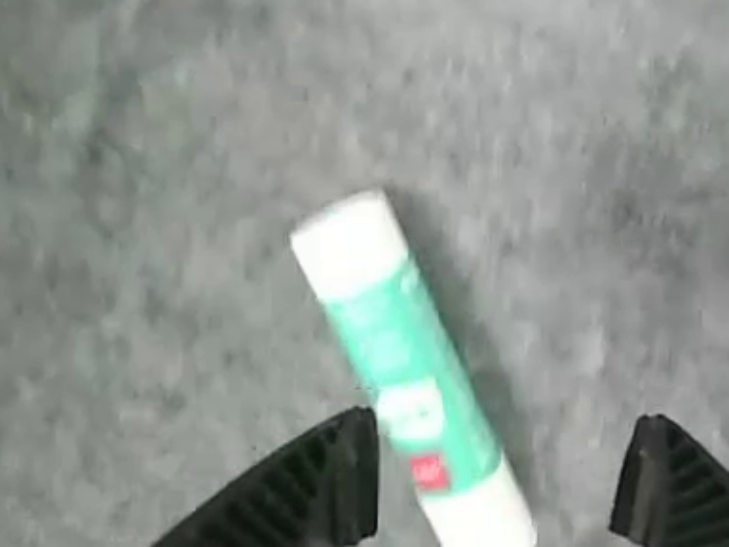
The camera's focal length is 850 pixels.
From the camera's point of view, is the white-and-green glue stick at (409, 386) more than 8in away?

Nope

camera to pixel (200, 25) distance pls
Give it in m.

0.169m

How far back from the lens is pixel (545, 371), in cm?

18.1cm

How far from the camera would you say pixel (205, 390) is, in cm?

18.9cm

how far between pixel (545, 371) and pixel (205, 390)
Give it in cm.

7.4cm

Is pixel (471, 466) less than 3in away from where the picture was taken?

Nope

